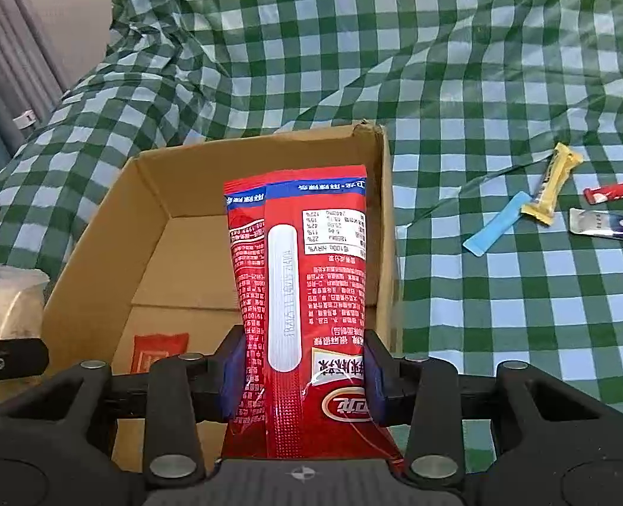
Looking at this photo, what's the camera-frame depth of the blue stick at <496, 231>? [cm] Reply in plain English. The camera sees the blue stick at <496, 231> at a depth of 44.6 centimetres.
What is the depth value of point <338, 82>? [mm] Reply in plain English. Point <338, 82> sits 629 millimetres from the camera.
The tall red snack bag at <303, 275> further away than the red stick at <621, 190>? no
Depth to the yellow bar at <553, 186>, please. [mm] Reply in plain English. The estimated depth of the yellow bar at <553, 186> from the camera is 437 millimetres.
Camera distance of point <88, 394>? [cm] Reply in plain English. The z-distance from the camera to point <88, 394> is 7.7 centimetres.
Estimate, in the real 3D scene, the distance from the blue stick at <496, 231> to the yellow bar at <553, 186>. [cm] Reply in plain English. Taking depth into account, the blue stick at <496, 231> and the yellow bar at <553, 186> are 8.6 centimetres apart.
